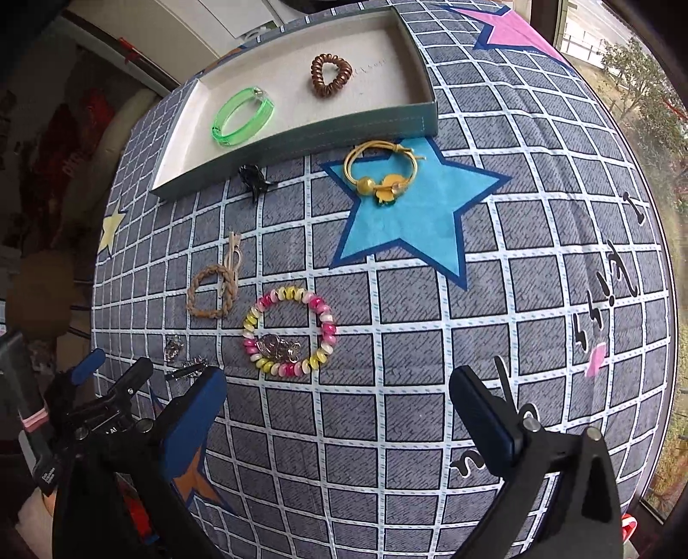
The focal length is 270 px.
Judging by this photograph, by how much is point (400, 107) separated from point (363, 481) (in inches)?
9.97

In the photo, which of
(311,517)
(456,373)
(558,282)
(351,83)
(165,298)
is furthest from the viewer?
(165,298)

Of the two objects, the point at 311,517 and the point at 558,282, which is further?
the point at 311,517

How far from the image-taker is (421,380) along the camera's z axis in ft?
0.487

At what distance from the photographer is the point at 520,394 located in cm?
12.6

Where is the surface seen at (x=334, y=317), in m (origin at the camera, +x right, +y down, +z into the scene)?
(-0.001, 0.016, 0.173)

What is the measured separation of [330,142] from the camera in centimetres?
17.8

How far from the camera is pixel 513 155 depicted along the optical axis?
0.141 m

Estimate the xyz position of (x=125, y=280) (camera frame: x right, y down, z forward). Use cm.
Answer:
(-29.1, -1.9, 27.8)

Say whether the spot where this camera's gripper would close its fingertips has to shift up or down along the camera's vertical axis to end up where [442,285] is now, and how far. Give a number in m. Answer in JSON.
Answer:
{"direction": "up", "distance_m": 0.042}

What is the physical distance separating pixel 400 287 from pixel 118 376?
387 mm

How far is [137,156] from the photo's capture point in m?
0.333

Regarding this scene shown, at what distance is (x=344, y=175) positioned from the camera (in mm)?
183

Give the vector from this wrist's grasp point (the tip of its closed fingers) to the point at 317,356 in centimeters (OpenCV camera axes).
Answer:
(-1.3, 0.3, 3.5)

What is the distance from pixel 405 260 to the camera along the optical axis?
0.161 meters

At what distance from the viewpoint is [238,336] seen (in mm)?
197

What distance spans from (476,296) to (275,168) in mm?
186

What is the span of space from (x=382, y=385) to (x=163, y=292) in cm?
23.5

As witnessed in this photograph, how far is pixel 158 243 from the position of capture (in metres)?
0.253

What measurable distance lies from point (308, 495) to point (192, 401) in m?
0.150

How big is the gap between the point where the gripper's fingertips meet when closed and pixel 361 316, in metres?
0.046

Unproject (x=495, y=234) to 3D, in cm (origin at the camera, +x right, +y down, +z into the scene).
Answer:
(10.1, -3.8, 14.4)

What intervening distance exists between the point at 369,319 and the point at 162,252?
23.9 centimetres

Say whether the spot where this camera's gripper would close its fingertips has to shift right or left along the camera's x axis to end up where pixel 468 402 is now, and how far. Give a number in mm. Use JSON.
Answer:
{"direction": "right", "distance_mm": 47}

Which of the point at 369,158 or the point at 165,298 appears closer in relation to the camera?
the point at 369,158

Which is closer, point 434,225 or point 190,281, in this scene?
point 434,225

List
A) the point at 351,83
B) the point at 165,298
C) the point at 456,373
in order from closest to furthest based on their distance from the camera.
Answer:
the point at 456,373, the point at 351,83, the point at 165,298
